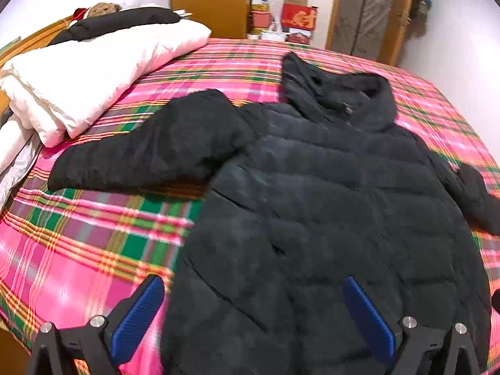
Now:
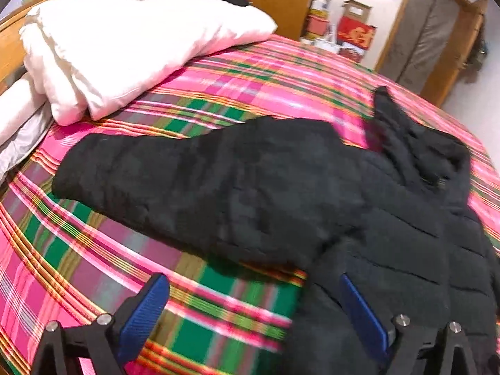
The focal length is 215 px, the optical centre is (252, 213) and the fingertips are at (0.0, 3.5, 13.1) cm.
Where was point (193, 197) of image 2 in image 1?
[133, 161]
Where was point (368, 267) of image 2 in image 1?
[259, 173]
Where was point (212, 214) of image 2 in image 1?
[144, 166]
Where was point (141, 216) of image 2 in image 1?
[104, 180]
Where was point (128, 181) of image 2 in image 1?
[96, 164]
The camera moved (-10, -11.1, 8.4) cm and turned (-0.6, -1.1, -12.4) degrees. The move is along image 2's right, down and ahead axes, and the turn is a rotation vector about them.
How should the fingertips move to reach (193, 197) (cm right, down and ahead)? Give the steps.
Same point in image 1: (133, 161)
Lens distortion: too large to triangulate
Depth by eye ≈ 21.1 cm
Right of the camera ≈ -6.0 cm
Down from the camera ≈ -1.6 cm
From the fingertips = (right, down, depth) - fingertips = (-6.0, -1.6, 21.1) - (0.0, 3.5, 13.1) = (-6.0, -5.1, 8.0) cm
Between the fingers? no
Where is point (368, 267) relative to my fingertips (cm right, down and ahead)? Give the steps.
Same point in image 1: (259, 173)
Lens distortion: too large to triangulate
Depth by eye ≈ 19.5 cm
Right of the camera ≈ 12.1 cm
Down from the camera ≈ 5.7 cm
From the fingertips = (right, down, depth) - fingertips = (12.1, 5.7, 19.5) - (0.0, 3.5, 13.1) = (12.1, 2.2, 6.4) cm
Between the fingers? no
